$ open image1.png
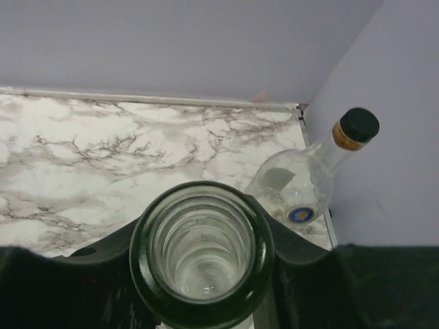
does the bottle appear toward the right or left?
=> right
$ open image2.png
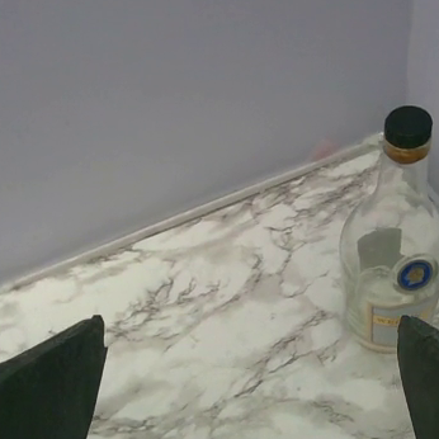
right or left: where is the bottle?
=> right
